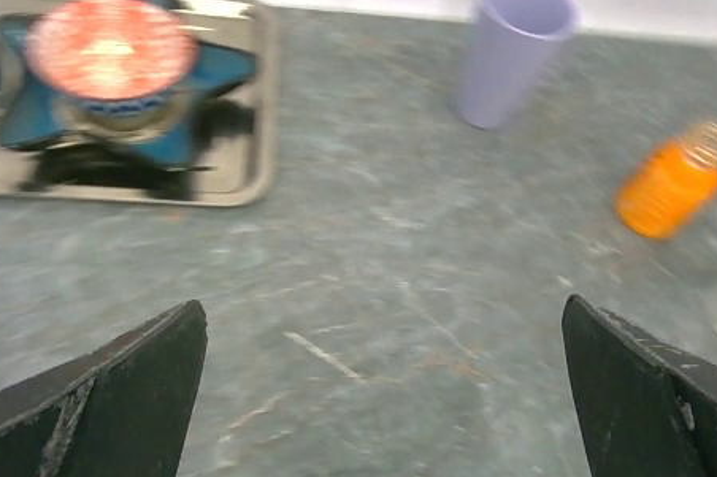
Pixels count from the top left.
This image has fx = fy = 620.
[request] If a robot asked for the rightmost of the lilac cup and the short orange bottle seen at (679, 178) picked the lilac cup, did it make a mistake?
[reply] yes
[request] To bring the lilac cup horizontally closer to the short orange bottle seen at (679, 178), is moving it leftward in the image the wrong way?
[reply] yes
